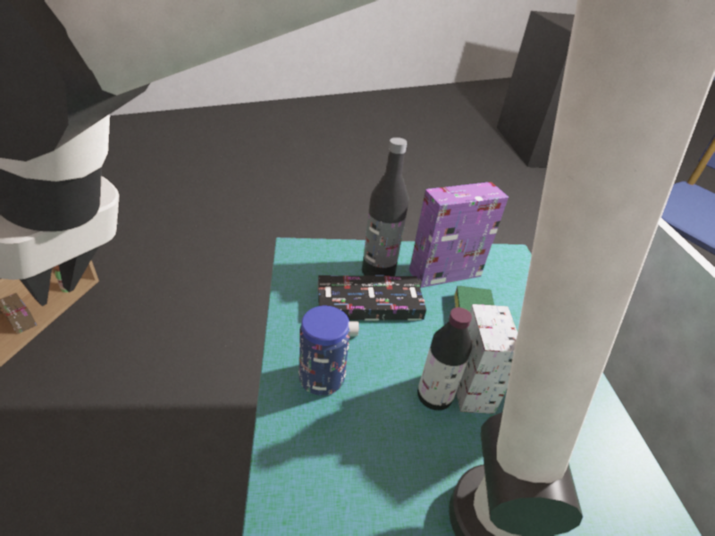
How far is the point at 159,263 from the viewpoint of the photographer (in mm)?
1899

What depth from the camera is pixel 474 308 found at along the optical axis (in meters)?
0.70

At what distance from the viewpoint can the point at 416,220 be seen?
234.4 cm

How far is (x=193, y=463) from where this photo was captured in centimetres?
125.9

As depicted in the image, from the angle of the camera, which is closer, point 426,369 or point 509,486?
point 509,486

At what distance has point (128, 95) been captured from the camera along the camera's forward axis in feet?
0.95

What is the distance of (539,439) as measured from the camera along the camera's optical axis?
42.1 cm

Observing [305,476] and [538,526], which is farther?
[305,476]

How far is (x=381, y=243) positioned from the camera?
903mm

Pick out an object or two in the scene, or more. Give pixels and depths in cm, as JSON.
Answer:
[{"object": "bottle", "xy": [446, 361], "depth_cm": 65.5}, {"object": "box", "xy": [456, 232], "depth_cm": 89.3}]

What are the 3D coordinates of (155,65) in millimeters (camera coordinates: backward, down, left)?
(-240, -108, 107)

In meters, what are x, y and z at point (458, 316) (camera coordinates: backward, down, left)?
(-0.630, 0.068, -0.141)

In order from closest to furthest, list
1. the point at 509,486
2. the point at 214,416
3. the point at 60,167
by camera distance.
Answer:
the point at 60,167
the point at 509,486
the point at 214,416

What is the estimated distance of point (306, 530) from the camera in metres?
0.57

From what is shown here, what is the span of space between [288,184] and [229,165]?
39.8 centimetres

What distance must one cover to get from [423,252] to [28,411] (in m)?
1.27

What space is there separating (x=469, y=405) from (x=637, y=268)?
474 mm

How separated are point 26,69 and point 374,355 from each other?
67.0 centimetres
